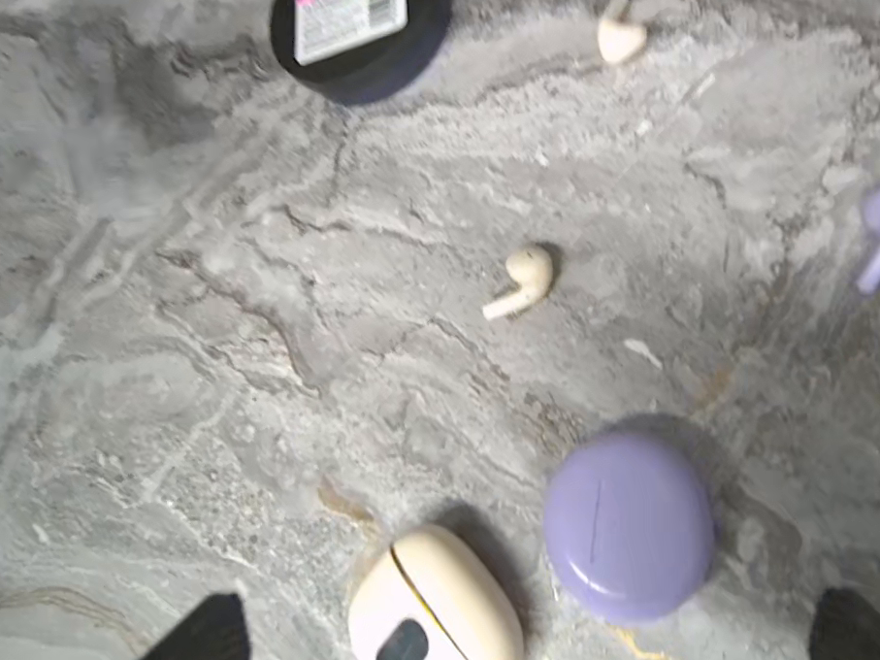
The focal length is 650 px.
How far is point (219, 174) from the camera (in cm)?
30.6
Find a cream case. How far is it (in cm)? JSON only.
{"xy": [438, 642], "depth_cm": 19.0}
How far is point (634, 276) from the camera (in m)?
0.229
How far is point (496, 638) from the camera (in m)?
0.189
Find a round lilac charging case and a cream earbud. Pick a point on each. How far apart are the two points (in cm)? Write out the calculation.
Round lilac charging case: at (625, 500), depth: about 19.2 cm
Cream earbud: at (528, 265), depth: about 23.0 cm
Offset in the image plane: about 7.1 cm
Depth offset = 23.0 - 19.2 = 3.8 cm
Distance = sqrt(offset in the image plane^2 + depth offset^2) = sqrt(7.1^2 + 3.8^2) = 8.1 cm
